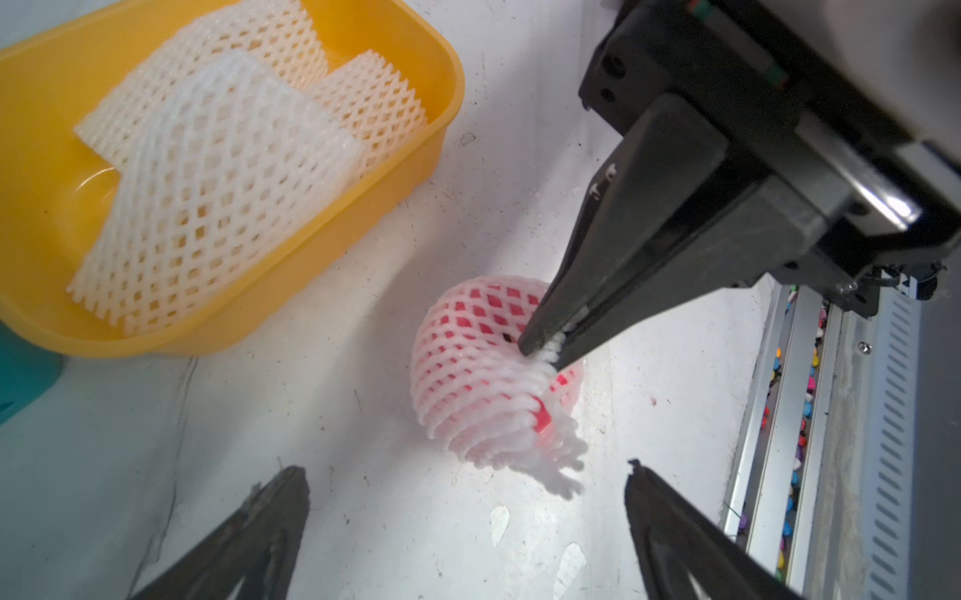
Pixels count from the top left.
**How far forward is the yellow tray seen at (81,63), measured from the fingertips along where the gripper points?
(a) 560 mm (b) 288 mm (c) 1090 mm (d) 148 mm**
d

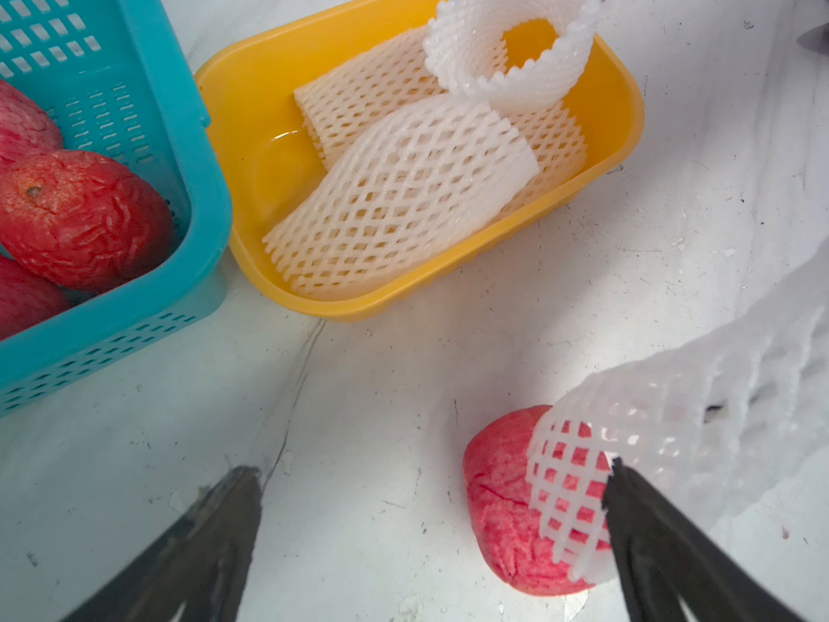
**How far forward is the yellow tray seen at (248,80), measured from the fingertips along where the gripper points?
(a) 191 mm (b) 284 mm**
a

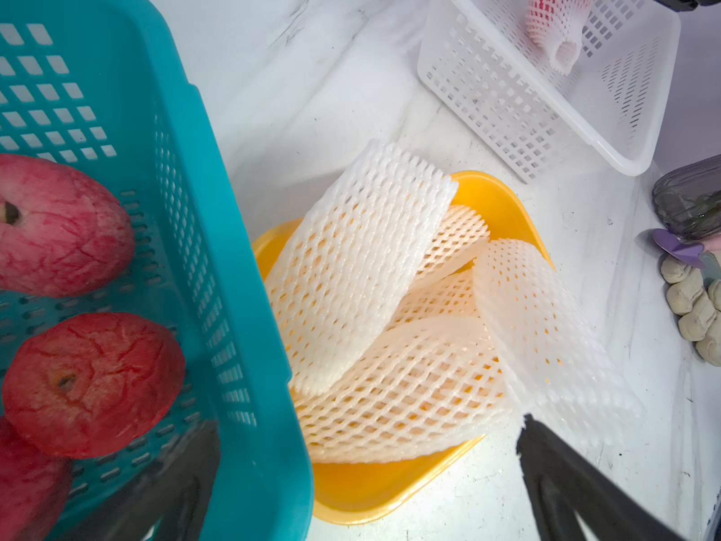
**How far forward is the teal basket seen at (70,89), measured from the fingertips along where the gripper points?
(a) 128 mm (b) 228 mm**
a

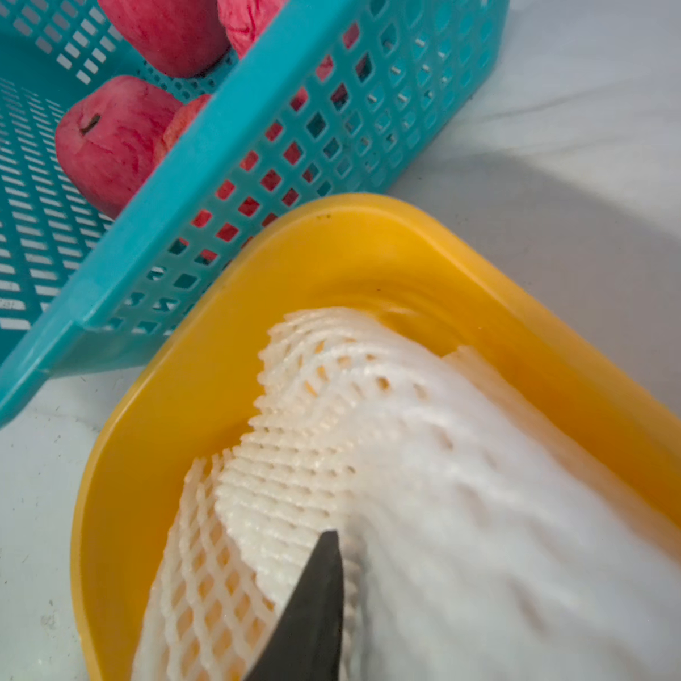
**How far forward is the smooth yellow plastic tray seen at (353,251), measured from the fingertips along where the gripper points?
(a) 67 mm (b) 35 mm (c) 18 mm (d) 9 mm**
a

